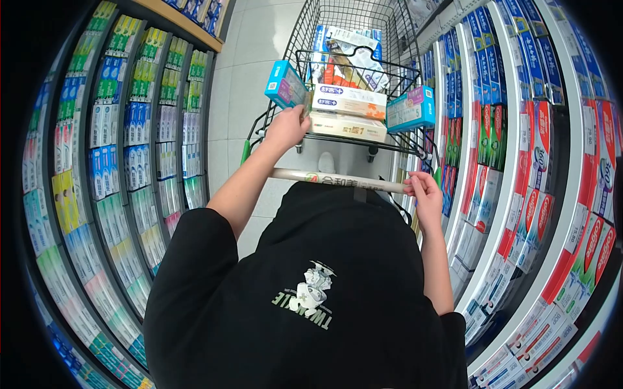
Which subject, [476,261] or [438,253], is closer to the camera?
[438,253]

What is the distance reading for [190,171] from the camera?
1.183m

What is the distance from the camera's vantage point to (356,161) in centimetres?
135.7

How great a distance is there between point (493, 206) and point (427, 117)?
1.153 ft

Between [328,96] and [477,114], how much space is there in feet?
1.706

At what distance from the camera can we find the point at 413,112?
0.506 metres

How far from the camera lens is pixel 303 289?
0.188 meters

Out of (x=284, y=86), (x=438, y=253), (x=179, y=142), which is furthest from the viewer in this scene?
(x=179, y=142)

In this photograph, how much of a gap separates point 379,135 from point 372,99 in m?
0.151

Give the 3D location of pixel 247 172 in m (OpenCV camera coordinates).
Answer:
(-0.155, -0.057, 0.368)

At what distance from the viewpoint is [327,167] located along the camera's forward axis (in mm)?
1346

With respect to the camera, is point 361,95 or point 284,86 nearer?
point 284,86

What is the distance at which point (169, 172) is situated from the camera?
994 mm

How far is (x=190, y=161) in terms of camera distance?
116.9 centimetres

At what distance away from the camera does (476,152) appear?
0.523 metres

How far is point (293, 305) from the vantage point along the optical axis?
17.0cm

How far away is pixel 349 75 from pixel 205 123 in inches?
45.85

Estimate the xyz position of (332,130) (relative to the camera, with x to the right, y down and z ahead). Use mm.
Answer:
(19, -199, 530)

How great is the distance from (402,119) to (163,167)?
132.2 cm

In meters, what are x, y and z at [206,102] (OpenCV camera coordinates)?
(-0.941, -0.779, 1.221)

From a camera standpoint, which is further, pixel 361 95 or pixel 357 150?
pixel 357 150

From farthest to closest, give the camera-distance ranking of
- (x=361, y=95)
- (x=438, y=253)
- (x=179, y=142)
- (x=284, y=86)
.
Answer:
(x=179, y=142)
(x=361, y=95)
(x=284, y=86)
(x=438, y=253)

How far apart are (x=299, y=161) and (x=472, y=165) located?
3.632 feet
